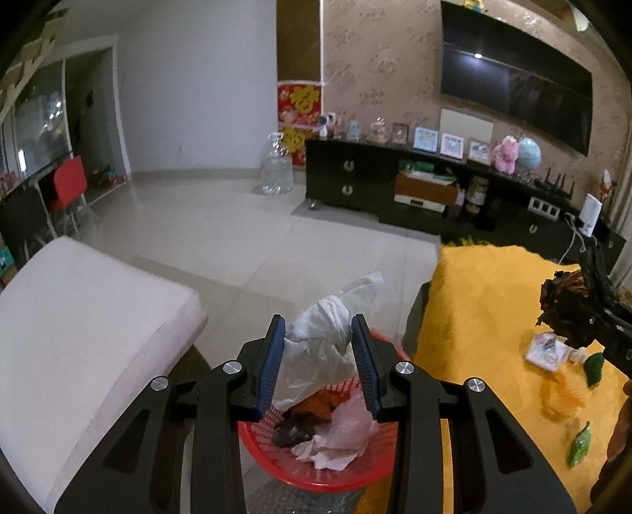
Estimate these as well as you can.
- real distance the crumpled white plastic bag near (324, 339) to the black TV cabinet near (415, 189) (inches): 50
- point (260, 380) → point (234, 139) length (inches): 84
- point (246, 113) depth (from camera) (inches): 63
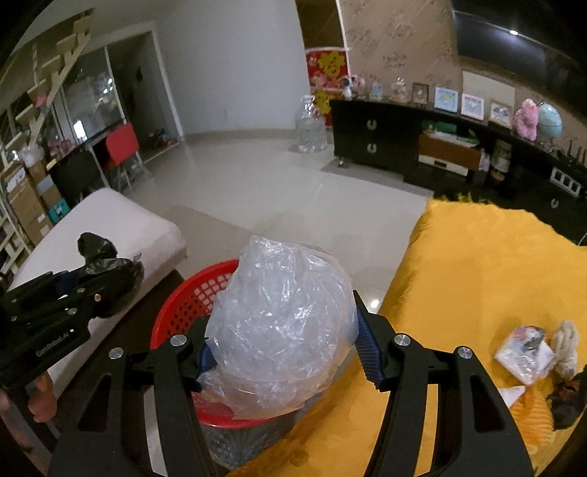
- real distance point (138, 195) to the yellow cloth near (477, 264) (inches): 90
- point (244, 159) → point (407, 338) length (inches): 72
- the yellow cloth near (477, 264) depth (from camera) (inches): 9
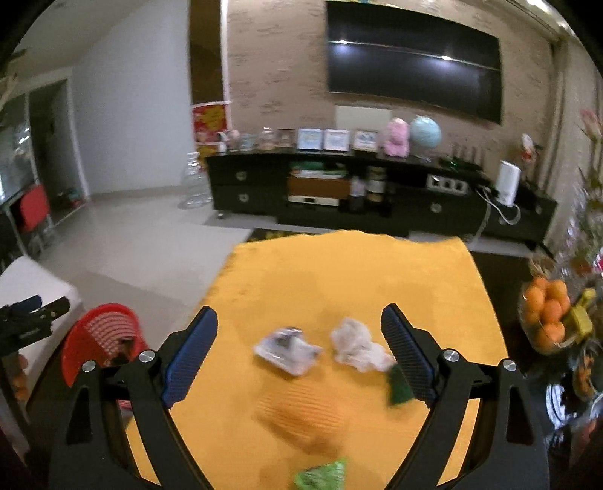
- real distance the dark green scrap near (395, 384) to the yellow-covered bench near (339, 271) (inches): 10
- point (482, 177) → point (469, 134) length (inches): 20
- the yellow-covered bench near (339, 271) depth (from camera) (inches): 17
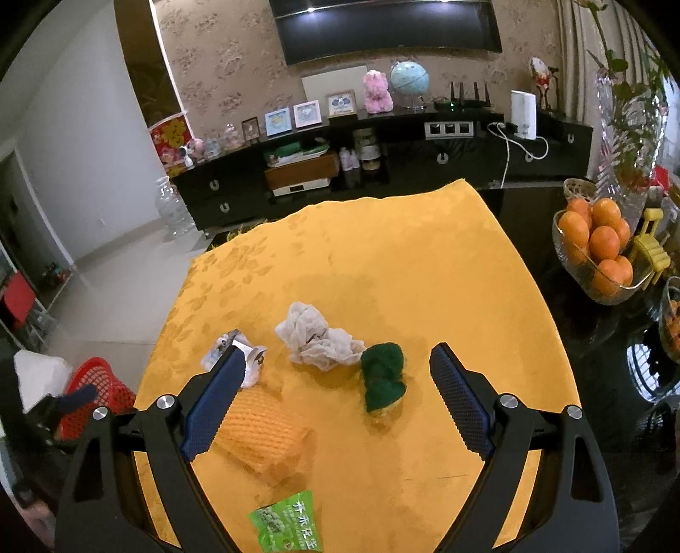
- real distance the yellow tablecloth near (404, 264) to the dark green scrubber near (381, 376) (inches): 7
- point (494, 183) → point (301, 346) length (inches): 49
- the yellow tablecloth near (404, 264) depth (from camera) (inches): 13
